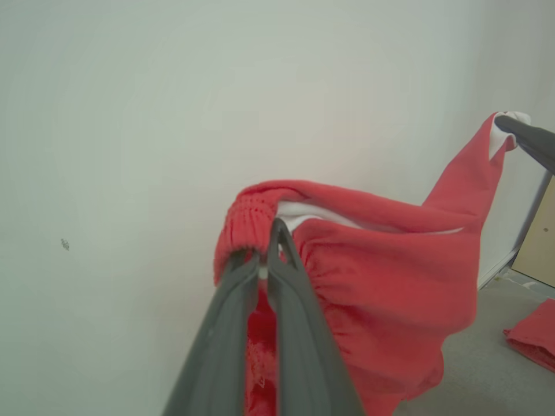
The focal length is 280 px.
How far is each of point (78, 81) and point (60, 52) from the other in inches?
0.69

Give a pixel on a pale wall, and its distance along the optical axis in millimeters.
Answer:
(62,115), 173 millimeters

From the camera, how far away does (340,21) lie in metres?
0.307

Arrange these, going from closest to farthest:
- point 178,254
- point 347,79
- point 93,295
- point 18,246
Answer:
point 18,246 → point 93,295 → point 178,254 → point 347,79

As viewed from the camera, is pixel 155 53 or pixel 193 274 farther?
pixel 193 274

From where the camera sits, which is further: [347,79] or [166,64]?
[347,79]

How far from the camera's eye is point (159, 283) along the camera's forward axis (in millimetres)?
253

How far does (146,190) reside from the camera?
221 millimetres

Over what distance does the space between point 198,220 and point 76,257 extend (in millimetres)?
102

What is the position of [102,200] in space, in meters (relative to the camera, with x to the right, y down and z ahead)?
(-0.131, -0.006, 0.202)

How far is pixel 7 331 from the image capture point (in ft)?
0.599

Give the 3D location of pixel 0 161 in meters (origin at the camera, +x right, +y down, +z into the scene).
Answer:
(-0.171, -0.029, 0.158)

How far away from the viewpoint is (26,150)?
165mm

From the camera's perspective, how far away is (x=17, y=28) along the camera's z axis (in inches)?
5.79

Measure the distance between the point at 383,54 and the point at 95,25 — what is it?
12.50 inches

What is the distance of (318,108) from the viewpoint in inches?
12.56

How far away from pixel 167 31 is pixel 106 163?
4.09 inches

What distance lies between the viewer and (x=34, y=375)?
0.202 metres
